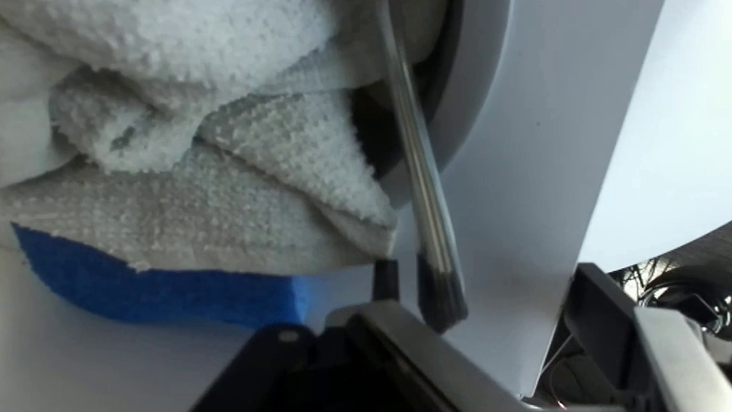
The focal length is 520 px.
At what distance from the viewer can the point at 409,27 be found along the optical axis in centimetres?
14.7

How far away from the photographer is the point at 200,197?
0.508ft

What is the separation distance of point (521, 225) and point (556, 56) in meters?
0.050

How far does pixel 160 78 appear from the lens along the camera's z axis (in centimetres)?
11.9

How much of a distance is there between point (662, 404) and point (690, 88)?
512 millimetres

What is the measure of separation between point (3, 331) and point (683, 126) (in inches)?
22.58

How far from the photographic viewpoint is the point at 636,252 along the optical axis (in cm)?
61.8

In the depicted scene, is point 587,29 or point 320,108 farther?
point 320,108

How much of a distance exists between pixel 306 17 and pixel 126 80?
5.0 cm

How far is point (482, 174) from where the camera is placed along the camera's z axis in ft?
0.487

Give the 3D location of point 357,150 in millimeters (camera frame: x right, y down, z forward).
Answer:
(-2, -16, 152)

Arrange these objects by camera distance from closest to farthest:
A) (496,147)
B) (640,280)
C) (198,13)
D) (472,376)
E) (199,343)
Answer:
(472,376) < (198,13) < (496,147) < (199,343) < (640,280)

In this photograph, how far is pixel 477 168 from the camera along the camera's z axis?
0.148 metres

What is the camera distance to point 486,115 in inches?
5.45

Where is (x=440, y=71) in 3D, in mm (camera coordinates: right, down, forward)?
(21, -37, 145)

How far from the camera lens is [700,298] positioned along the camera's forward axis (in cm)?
146.5

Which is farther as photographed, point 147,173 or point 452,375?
point 147,173

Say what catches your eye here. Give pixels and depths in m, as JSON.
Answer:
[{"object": "cloth", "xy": [181, 110], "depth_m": 0.138}]
